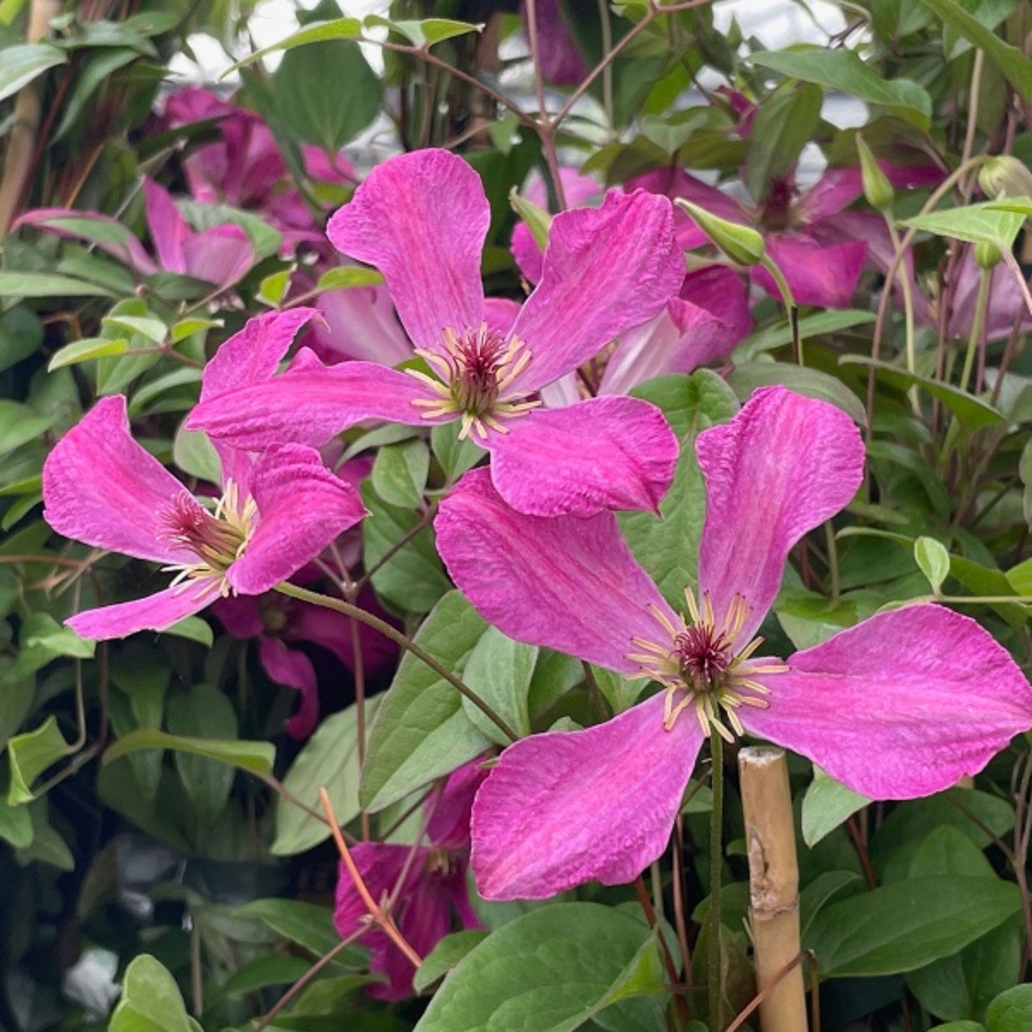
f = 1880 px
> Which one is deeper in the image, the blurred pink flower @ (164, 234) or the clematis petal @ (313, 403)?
The blurred pink flower
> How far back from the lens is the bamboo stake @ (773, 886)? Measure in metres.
0.362 m
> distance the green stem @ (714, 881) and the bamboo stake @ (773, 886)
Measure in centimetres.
1.9 cm
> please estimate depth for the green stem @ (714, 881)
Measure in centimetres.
34.8 cm
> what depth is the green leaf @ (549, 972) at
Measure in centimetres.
37.5 cm
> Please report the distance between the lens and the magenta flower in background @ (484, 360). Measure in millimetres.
372 mm
